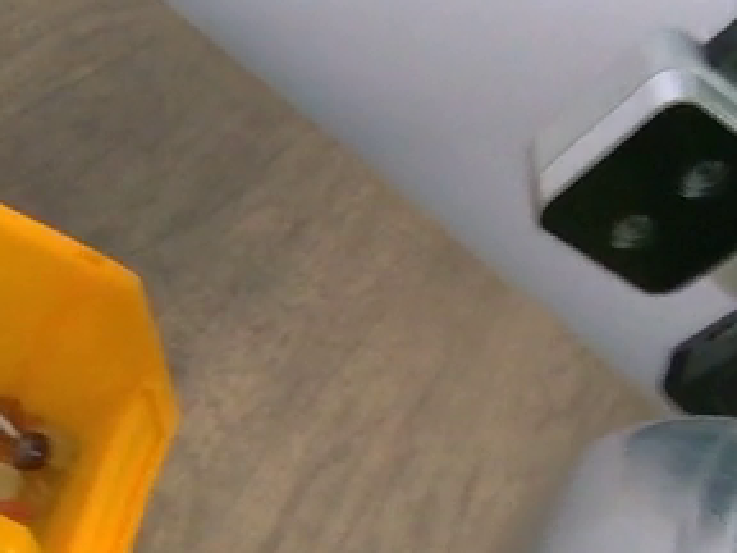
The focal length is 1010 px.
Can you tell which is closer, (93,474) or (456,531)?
(93,474)

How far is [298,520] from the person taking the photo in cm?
41.1

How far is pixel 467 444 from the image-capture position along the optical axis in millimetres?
513

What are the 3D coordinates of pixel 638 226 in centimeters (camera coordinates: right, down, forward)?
(5.4, -1.0, 21.0)

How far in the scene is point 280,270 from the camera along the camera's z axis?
51.9 centimetres

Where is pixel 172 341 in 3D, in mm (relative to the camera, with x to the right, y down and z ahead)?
(-87, 29, 439)

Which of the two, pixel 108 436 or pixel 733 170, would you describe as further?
pixel 108 436

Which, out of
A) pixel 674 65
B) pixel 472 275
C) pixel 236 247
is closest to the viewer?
pixel 674 65

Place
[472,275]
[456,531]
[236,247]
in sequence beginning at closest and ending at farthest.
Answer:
1. [456,531]
2. [236,247]
3. [472,275]

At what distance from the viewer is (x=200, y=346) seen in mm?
446

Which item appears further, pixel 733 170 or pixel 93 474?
pixel 93 474

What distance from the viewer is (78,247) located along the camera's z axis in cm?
32.8

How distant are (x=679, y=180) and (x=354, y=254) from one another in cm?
37.3

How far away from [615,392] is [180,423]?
0.325m

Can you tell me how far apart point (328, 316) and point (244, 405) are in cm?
9.3

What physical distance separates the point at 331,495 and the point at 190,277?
12.4cm

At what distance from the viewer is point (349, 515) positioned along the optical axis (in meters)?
0.431

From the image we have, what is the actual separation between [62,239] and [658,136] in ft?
0.670

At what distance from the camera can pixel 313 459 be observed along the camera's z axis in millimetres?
441

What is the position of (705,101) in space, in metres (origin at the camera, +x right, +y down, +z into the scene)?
(0.061, -0.031, 0.190)

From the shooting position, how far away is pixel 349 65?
2.183 feet

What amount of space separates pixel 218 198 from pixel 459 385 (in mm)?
162

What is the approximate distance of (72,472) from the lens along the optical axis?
13.48 inches
